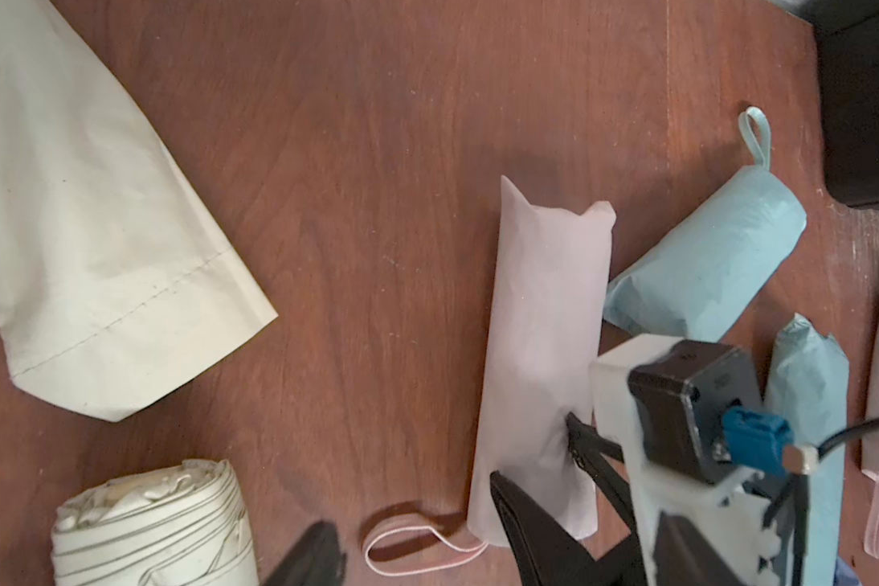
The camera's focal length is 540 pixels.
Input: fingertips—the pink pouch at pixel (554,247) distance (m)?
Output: 0.194 m
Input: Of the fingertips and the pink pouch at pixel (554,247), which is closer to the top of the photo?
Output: the pink pouch at pixel (554,247)
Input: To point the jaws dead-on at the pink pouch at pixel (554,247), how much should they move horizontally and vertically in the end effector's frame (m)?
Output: right: 0.027 m and down: 0.047 m
